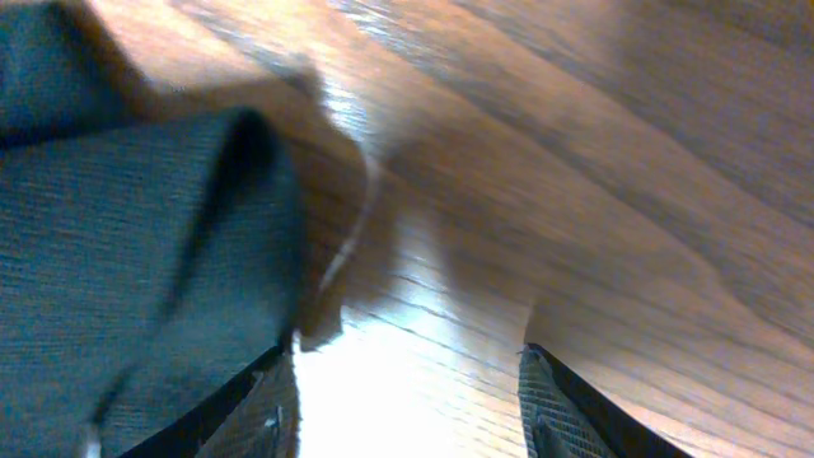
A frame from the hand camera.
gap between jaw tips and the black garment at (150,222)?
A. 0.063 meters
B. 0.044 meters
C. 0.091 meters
A
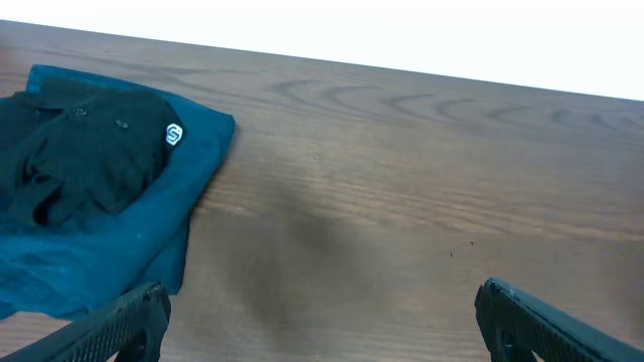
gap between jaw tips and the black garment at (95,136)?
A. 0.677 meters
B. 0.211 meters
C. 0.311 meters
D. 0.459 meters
C
